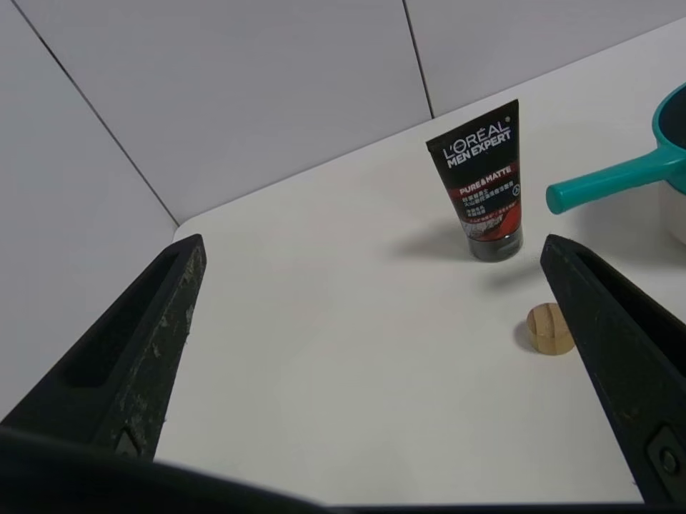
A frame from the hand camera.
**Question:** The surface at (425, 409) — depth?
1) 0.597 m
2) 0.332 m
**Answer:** 2

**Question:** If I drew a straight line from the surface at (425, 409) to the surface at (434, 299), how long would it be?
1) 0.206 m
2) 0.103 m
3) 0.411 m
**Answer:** 2

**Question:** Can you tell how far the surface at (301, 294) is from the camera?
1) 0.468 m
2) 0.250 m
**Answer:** 1

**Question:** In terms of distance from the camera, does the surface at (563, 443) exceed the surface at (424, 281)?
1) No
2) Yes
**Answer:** 1

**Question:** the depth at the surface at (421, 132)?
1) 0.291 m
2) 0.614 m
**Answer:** 2

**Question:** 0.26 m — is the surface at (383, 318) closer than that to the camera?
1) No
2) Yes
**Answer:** 1

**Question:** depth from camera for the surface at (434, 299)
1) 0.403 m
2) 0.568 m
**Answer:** 1

